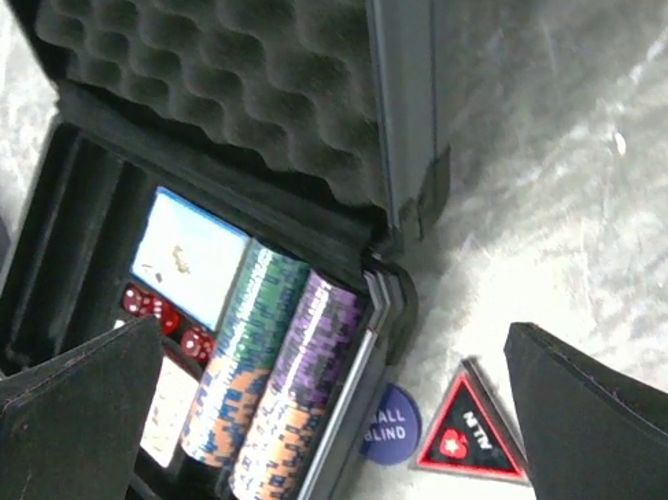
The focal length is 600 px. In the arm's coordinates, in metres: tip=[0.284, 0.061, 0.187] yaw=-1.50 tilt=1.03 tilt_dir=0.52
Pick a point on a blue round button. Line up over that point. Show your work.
Blue round button: pixel (392, 432)
Spot straight below the gripper: (550, 297)
Gap right in the picture ≈ -0.089 m
Gap up in the picture ≈ -0.081 m
Picture right, in the arm's axes = (cos(yaw), sin(yaw)) = (cos(-1.50), sin(-1.50)) = (0.071, -0.997)
Picture up, in the arm's axes = (-sin(yaw), cos(yaw)) = (0.997, 0.071)
Move = gap right × picture right + gap up × picture up = -0.089 × (0.071, -0.997) + (-0.081) × (0.997, 0.071) = (-0.087, 0.083) m
Target = tip + move = (0.284, 0.061) + (-0.087, 0.083) = (0.197, 0.144) m
Length of the move = √((-0.087)² + 0.083²) = 0.120 m
Lined up to begin with (within 0.02 m)? 0.120 ≥ 0.02, so no
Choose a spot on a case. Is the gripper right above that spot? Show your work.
Case: pixel (340, 210)
Spot straight below the gripper: (550, 297)
Gap right in the picture ≈ -0.087 m
Gap up in the picture ≈ 0.042 m
Picture right, in the arm's axes = (cos(yaw), sin(yaw)) = (cos(-1.50), sin(-1.50)) = (0.071, -0.997)
Picture up, in the arm's axes = (-sin(yaw), cos(yaw)) = (0.997, 0.071)
Move = gap right × picture right + gap up × picture up = -0.087 × (0.071, -0.997) + 0.042 × (0.997, 0.071) = (0.036, 0.090) m
Target = tip + move = (0.284, 0.061) + (0.036, 0.090) = (0.320, 0.151) m
Length of the move = √(0.036² + 0.090²) = 0.097 m
Lined up (within 0.02 m)? 0.097 ≥ 0.02, so no
